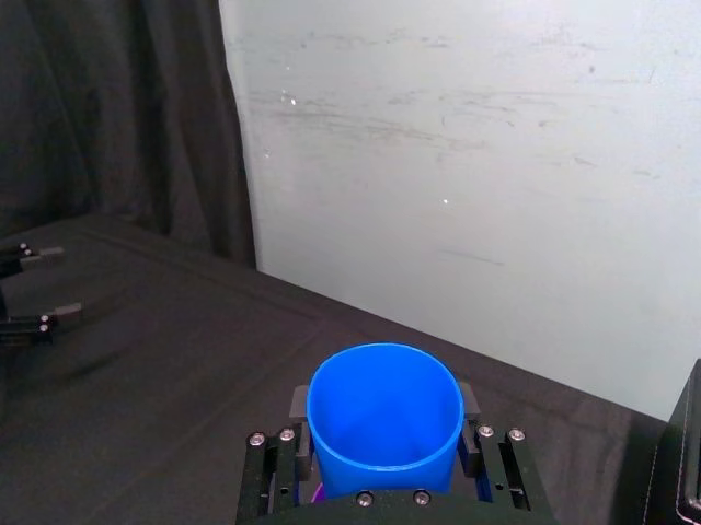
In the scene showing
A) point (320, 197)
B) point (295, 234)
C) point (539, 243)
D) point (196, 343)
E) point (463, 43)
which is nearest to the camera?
point (196, 343)

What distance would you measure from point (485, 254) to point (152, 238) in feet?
1.806

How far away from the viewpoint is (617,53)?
0.516 m

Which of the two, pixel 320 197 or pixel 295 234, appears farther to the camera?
pixel 295 234

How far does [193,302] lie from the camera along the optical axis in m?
0.535

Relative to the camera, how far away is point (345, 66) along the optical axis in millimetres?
725

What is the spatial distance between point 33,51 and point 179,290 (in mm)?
454

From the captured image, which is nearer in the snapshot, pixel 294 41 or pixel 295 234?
pixel 294 41

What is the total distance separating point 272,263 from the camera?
3.399 ft

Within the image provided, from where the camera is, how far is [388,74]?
68.9 cm

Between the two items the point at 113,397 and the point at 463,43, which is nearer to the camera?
the point at 113,397

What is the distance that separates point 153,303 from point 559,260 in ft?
1.883

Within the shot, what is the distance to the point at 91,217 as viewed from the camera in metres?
0.795

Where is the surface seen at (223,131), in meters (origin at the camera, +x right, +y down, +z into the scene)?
(-0.265, -0.279, 0.870)

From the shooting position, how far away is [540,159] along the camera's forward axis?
609 mm

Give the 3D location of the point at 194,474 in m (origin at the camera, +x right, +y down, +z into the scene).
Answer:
(-0.121, 0.154, 0.322)

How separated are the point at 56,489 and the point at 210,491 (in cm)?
11.3

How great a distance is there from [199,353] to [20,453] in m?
0.161

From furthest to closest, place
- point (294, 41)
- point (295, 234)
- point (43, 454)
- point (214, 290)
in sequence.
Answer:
point (295, 234) > point (294, 41) > point (214, 290) > point (43, 454)

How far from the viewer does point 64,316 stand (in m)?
0.355

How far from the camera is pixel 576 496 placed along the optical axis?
0.993ft

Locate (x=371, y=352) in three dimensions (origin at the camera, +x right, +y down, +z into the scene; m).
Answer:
(0.007, 0.035, 0.181)

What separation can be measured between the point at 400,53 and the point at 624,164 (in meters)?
0.361
